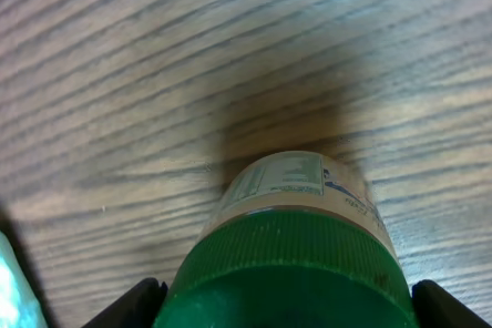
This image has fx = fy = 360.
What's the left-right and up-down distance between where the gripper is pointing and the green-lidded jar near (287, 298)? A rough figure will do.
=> left 0cm, then up 2cm
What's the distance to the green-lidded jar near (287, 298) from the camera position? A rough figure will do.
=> about 7cm
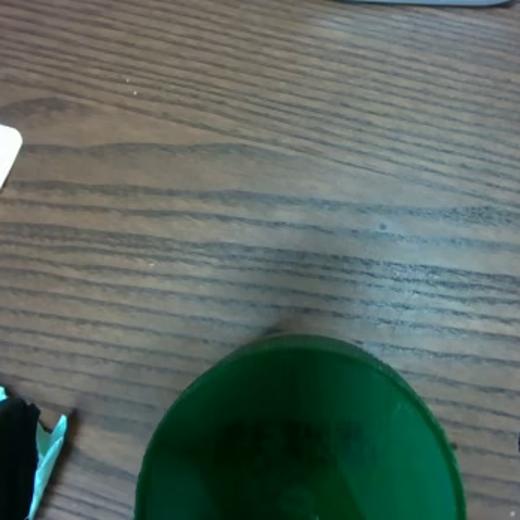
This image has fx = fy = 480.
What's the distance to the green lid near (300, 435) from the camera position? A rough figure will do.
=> about 10cm
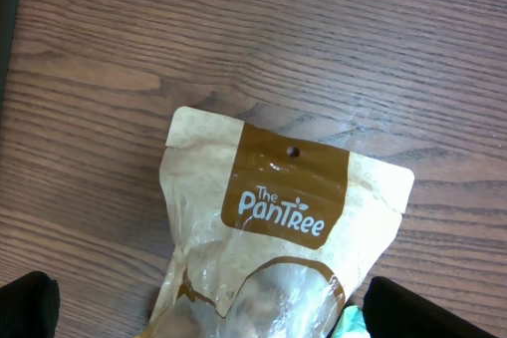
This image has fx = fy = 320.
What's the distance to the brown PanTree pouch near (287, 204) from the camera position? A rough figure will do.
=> about 18cm
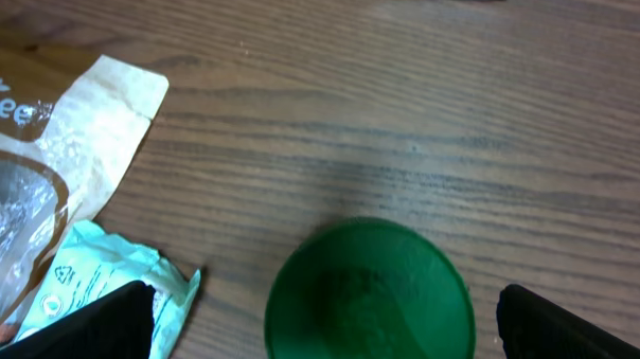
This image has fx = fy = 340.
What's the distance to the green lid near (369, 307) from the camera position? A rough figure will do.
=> about 11cm
